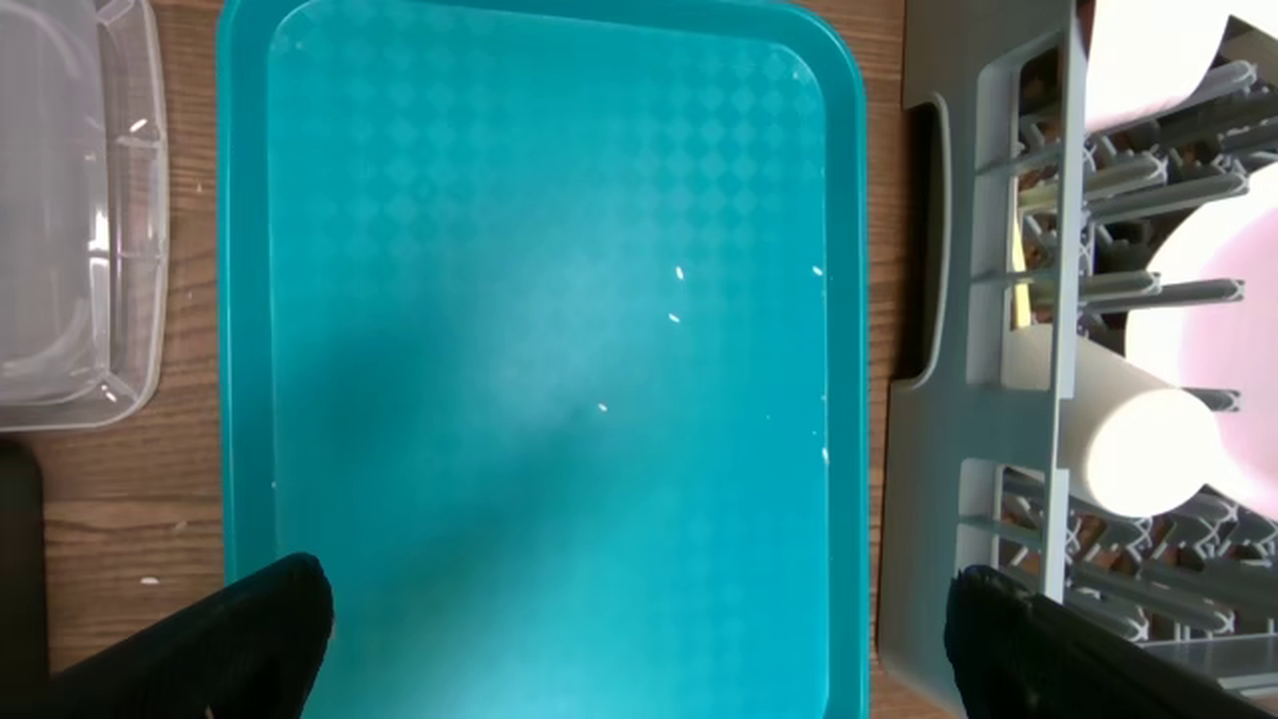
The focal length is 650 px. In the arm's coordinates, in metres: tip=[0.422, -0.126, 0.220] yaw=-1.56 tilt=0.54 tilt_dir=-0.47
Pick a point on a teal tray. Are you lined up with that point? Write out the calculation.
Teal tray: pixel (544, 210)
Where the gripper would land: (513, 437)
Offset right in the picture ≈ 0.012 m
Offset up in the picture ≈ 0.108 m
Picture right, in the arm's axes = (cos(yaw), sin(yaw)) = (cos(-1.56), sin(-1.56)) = (0.011, -1.000)
Picture up, in the arm's axes = (-sin(yaw), cos(yaw)) = (1.000, 0.011)
Move = offset right * picture right + offset up * picture up = 0.012 * (0.011, -1.000) + 0.108 * (1.000, 0.011) = (0.108, -0.011) m
Target = tip + move = (0.422, -0.126) + (0.108, -0.011) = (0.530, -0.137) m
Length of the move = sqrt(0.108^2 + (-0.011)^2) = 0.109 m
Lined up (within 0.02 m)? 0.109 >= 0.02, so no
